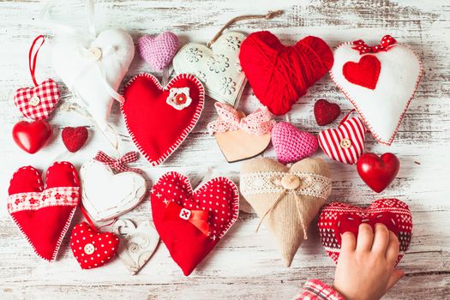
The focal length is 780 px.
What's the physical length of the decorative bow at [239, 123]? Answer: The actual length of the decorative bow at [239, 123] is close to 74 mm.
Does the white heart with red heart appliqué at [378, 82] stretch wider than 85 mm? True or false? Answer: true
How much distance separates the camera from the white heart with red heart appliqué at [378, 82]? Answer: Along the camera's viewing axis, the white heart with red heart appliqué at [378, 82] is 840 mm out.
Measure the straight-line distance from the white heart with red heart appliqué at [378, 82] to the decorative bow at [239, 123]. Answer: As the crow flies, the white heart with red heart appliqué at [378, 82] to the decorative bow at [239, 123] is 157 mm.
